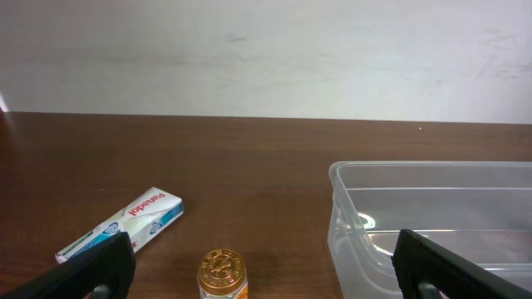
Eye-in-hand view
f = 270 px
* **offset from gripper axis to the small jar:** 1.4 in to the left / 4.6 in down
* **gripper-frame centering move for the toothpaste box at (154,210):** 5.2 in to the left / 5.1 in down
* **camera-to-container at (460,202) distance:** 12.4 in
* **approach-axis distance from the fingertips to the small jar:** 3.2 in
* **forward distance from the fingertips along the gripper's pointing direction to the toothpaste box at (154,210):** 7.0 in
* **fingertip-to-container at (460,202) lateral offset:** 9.0 in to the right
